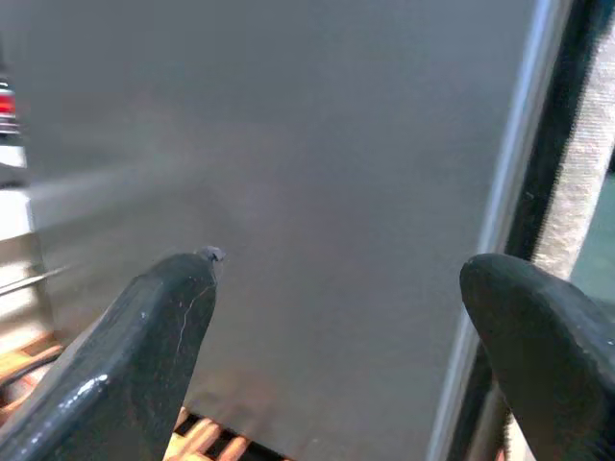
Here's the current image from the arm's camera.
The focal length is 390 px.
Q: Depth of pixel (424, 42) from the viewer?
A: 19.9 cm.
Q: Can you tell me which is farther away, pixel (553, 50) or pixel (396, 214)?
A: Pixel (396, 214).
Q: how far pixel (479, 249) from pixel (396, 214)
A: 5.0 cm.
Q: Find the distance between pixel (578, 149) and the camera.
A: 19.3 cm.
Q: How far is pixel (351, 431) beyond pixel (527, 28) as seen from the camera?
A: 11.5 cm.
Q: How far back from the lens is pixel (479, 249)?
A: 22.1 cm.
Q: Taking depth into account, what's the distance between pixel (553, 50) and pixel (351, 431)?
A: 27.8 cm.
